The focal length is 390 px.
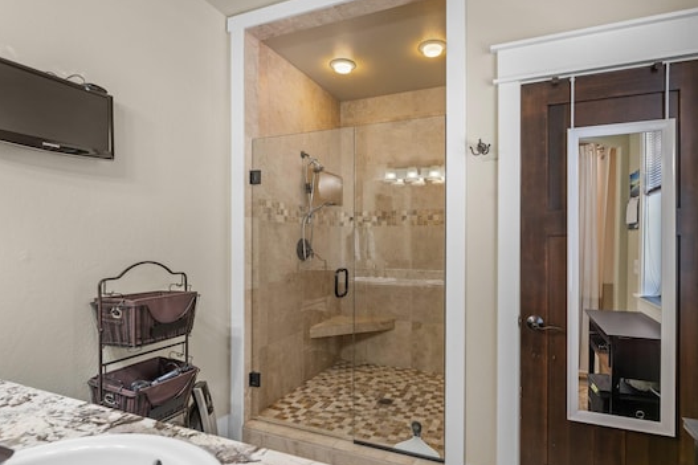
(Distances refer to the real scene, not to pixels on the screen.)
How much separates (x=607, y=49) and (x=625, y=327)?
1161 millimetres

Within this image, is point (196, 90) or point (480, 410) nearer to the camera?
point (480, 410)

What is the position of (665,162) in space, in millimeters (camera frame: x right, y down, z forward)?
(1263, -279, 1476)

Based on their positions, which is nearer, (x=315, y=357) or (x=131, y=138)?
(x=131, y=138)

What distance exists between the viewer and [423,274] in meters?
2.63

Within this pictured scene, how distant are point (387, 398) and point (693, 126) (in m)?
2.23

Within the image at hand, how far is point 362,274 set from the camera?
2758 millimetres

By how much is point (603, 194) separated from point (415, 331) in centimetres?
156

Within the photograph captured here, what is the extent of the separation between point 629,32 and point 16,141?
2.39 meters

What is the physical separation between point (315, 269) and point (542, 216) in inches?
63.7

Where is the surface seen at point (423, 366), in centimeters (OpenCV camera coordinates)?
(53, 95, 270)

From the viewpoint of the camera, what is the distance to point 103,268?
6.05 ft

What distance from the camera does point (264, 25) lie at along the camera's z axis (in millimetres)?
2447

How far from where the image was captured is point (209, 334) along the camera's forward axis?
7.87ft

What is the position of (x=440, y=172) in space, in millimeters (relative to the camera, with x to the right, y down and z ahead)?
(589, -379, 2462)

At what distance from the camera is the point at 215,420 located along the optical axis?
2.16m

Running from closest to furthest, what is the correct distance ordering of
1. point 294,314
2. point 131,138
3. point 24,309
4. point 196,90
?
point 24,309, point 131,138, point 196,90, point 294,314

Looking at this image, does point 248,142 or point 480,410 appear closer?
point 480,410

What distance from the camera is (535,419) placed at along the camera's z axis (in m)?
1.65

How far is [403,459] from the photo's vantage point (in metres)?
1.98

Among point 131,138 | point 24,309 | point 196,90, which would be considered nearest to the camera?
point 24,309

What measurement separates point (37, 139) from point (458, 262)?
5.87 ft

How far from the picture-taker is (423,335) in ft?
8.72
